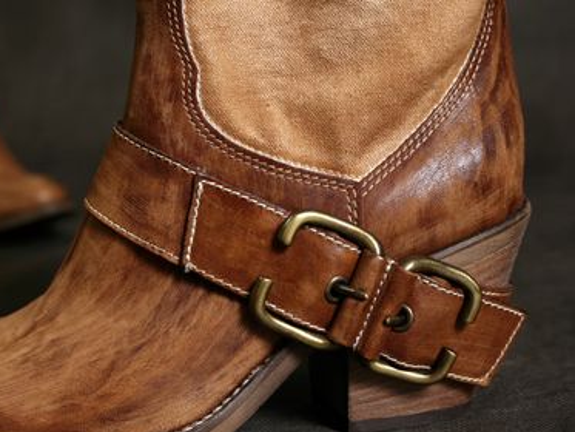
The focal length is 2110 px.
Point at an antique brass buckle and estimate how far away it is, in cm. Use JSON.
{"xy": [358, 295], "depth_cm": 76.6}
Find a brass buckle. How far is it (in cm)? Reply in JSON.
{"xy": [287, 241], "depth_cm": 76.2}
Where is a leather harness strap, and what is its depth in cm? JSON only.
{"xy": [299, 267], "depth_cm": 76.7}
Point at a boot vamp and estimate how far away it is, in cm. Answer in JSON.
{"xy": [63, 360], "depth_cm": 78.7}
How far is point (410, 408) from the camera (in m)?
0.81
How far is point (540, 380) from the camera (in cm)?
86.2
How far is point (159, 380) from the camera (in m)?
0.78
